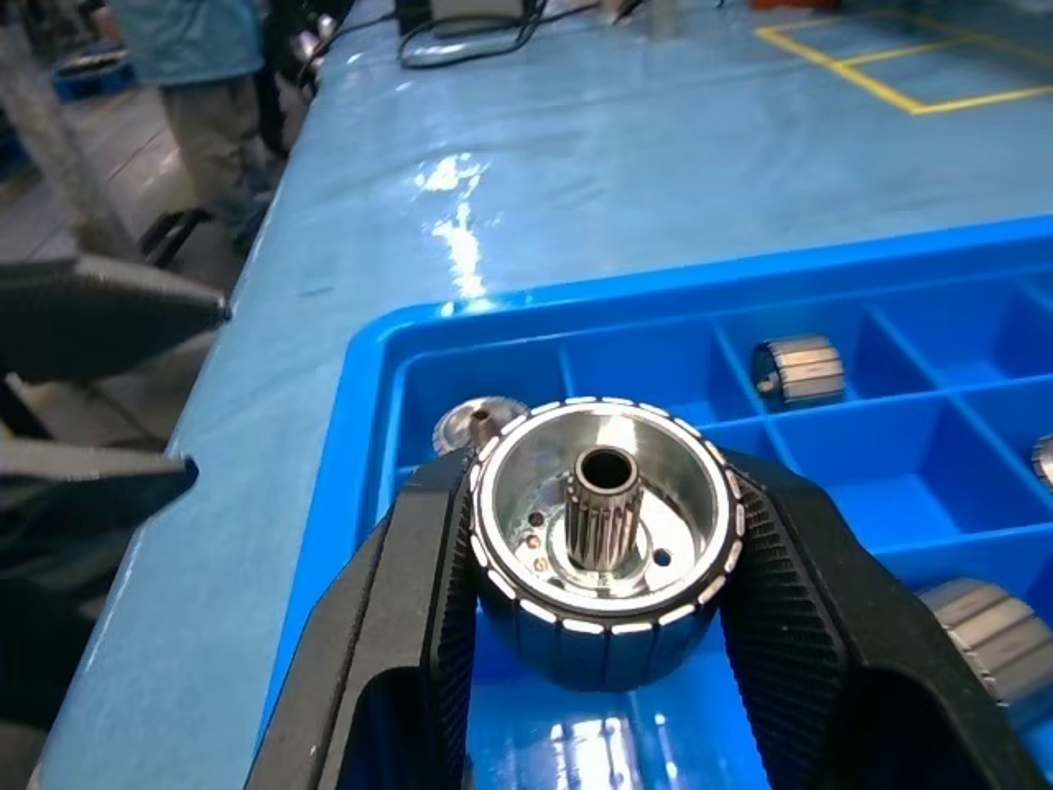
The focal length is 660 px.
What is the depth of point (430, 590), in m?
0.066
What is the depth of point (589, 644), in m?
0.073
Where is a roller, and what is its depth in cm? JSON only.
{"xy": [601, 496], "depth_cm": 7.6}
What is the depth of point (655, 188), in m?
0.452
